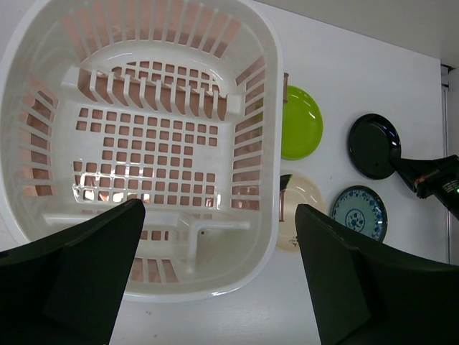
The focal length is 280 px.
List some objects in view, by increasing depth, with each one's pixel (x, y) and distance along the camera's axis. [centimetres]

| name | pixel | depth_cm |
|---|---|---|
| white plastic dish rack | [174, 106] | 46.6 |
| cream plate | [300, 190] | 57.2 |
| green plate | [303, 127] | 58.8 |
| blue patterned plate | [359, 208] | 61.6 |
| black plate | [373, 140] | 64.5 |

